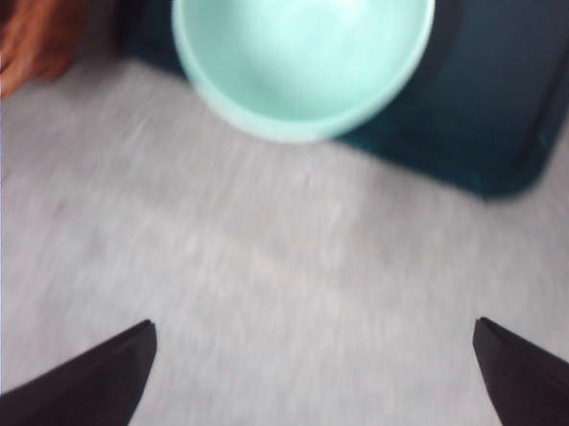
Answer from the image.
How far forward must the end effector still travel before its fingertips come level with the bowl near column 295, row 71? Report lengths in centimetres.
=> 16.3 centimetres
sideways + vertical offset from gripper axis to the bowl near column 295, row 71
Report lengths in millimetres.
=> Left 12 millimetres, up 66 millimetres
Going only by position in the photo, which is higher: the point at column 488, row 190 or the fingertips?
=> The point at column 488, row 190
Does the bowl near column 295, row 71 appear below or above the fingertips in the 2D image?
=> Above
